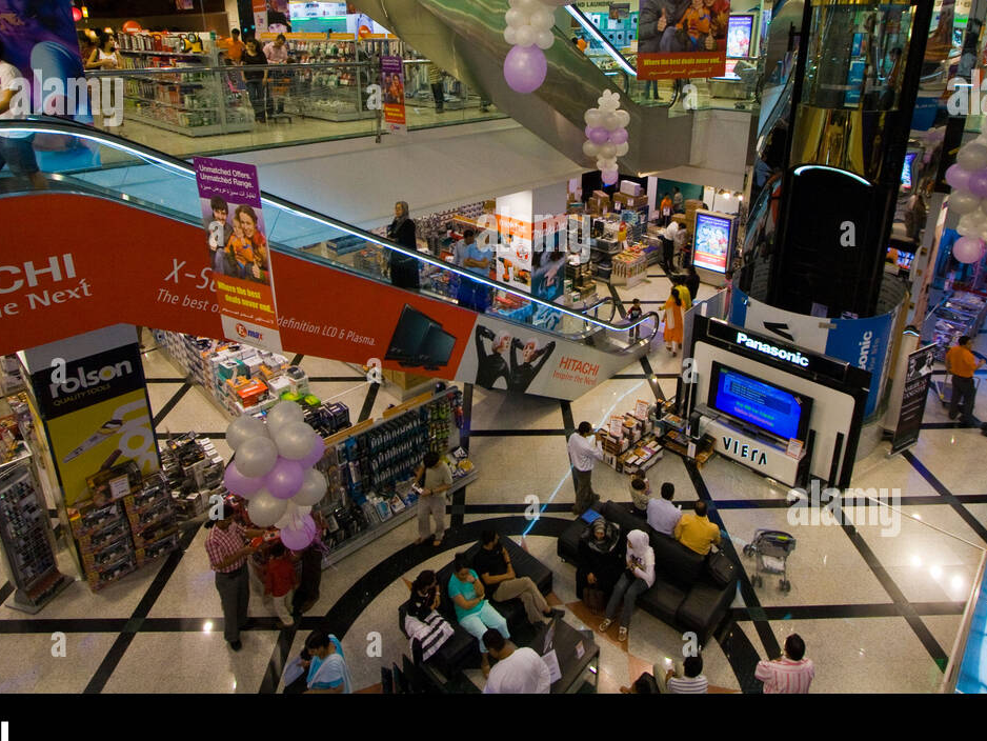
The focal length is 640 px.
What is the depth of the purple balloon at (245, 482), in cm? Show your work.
Edge pixels: (224, 469), (262, 490)
Real span ~ 35.8 cm
Span in pixels = sqrt((262 - 224)**2 + (490 - 469)**2) = 43 px
Distance = focal length * real span / span in pixels = 640 * 35.8 / 43 = 532.8 cm
